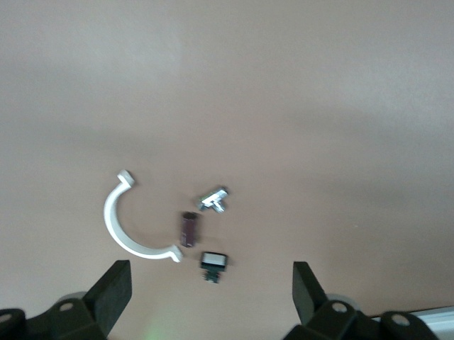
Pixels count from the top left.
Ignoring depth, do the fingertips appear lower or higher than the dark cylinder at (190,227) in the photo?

Lower

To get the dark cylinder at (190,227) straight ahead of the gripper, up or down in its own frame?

Down

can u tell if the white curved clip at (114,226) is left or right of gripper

Left

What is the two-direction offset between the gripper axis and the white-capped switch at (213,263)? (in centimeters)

Left: 2.1 centimeters, then down: 13.9 centimeters

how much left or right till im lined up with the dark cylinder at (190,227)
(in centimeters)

Left: 6.1 centimeters

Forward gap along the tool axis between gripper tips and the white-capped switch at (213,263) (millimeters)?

Approximately 345 millimeters

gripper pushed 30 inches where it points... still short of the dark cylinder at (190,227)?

No

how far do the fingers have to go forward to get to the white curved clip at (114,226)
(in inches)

Approximately 14.1 inches

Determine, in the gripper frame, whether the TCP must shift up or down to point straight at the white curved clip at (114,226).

Down

